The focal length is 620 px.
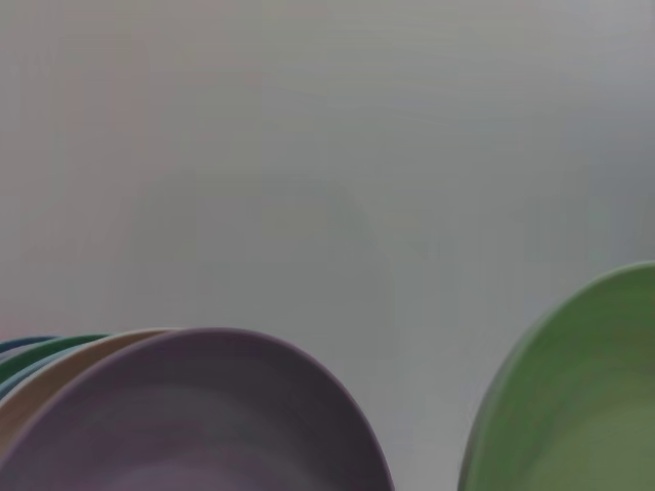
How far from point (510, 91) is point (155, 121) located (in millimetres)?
322

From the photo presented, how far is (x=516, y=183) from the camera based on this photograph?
58.8cm

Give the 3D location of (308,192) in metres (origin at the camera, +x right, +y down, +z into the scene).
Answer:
(-0.010, -0.046, 0.518)

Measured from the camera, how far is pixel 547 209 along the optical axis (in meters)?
0.600

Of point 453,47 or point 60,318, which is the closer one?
point 60,318

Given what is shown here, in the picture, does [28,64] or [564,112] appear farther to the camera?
[564,112]

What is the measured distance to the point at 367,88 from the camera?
20.92 inches

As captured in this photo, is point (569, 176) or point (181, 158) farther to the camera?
point (569, 176)

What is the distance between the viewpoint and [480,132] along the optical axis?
57.1 centimetres

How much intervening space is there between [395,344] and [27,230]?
12.11 inches

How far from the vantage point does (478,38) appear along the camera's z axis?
1.861 ft

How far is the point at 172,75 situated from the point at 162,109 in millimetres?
28

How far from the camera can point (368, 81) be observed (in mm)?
532

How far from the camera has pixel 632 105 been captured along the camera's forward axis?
0.632 meters

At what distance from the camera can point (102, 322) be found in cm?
46.5

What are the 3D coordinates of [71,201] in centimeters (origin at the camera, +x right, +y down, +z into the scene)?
(-18.1, -3.4, 45.6)

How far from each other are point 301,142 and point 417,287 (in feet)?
0.539
